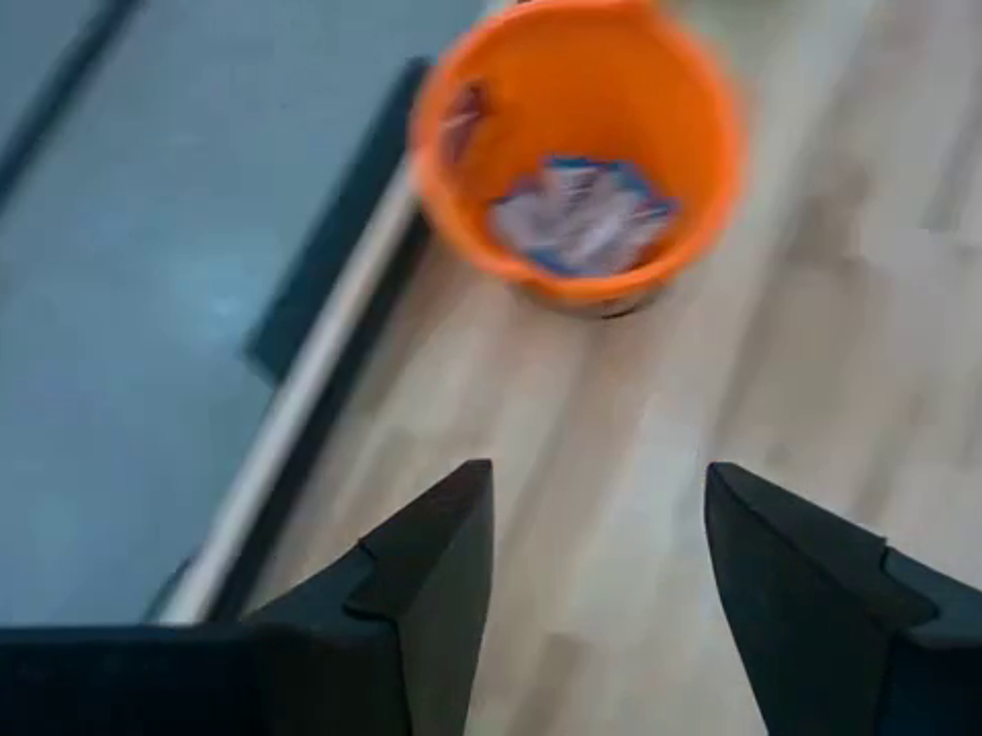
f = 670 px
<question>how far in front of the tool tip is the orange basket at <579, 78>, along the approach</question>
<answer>33.8 cm</answer>
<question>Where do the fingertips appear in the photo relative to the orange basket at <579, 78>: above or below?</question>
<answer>below</answer>
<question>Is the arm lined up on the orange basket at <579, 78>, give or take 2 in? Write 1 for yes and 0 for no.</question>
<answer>0</answer>
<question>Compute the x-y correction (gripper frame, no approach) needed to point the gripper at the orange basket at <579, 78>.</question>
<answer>right by 1.1 cm, up by 8.7 cm</answer>
